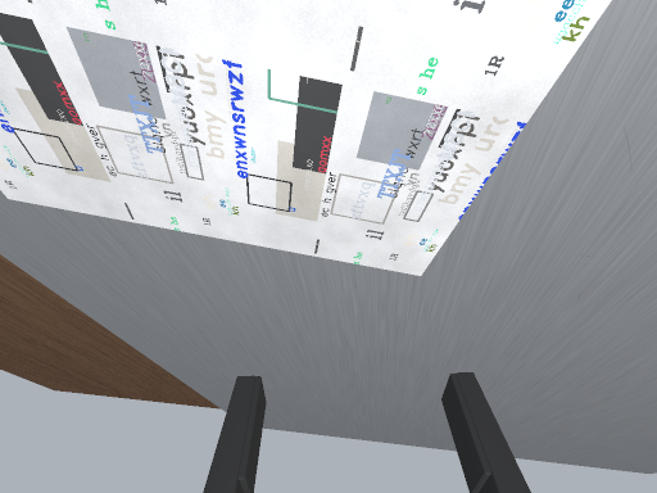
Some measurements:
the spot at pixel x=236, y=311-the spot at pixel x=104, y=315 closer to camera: The spot at pixel x=236, y=311.
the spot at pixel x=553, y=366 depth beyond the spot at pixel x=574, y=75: 21.5 cm.
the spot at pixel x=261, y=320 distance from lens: 34.3 cm.
